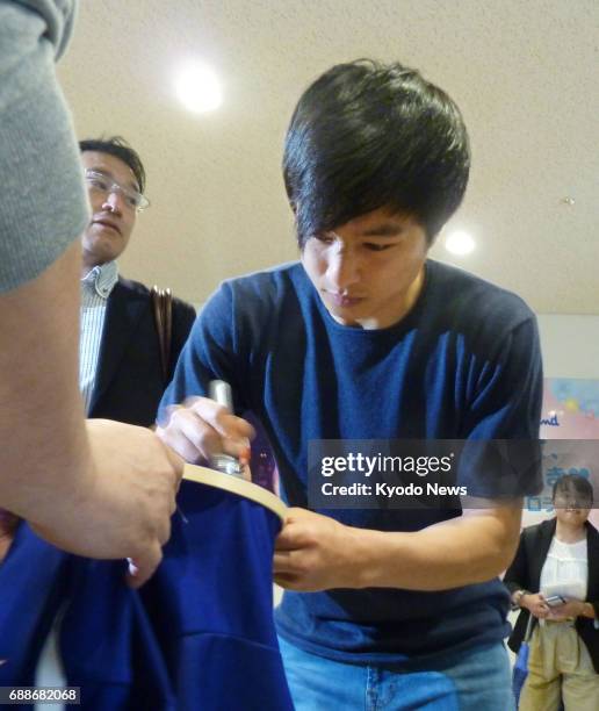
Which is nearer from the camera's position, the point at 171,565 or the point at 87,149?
the point at 171,565

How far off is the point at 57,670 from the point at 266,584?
13cm

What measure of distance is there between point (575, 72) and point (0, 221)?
5.40 feet

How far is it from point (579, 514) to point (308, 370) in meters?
1.28

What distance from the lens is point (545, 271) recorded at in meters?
2.29

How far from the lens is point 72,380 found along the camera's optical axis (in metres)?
0.28

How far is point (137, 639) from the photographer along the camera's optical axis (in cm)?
39

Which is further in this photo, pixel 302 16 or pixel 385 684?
pixel 302 16

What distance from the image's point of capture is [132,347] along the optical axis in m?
0.96

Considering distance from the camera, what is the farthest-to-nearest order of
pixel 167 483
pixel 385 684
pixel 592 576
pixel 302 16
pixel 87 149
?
1. pixel 592 576
2. pixel 302 16
3. pixel 87 149
4. pixel 385 684
5. pixel 167 483

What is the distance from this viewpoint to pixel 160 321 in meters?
0.96

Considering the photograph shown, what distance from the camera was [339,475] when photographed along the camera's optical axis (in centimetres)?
72

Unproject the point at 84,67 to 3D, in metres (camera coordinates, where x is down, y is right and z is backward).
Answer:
(-0.66, -0.50, -1.64)

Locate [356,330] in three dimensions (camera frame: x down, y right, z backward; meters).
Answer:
(-0.03, 0.06, -0.72)

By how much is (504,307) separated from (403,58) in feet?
3.49

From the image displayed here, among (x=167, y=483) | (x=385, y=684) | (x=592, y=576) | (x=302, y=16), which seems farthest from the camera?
(x=592, y=576)

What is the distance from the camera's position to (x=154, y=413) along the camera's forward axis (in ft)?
3.05

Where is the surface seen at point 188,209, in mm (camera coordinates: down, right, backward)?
(-425, -323, -2066)

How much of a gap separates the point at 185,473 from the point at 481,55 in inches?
55.7

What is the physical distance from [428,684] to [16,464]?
502mm

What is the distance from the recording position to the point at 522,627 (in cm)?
198

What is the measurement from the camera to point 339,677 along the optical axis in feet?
2.21
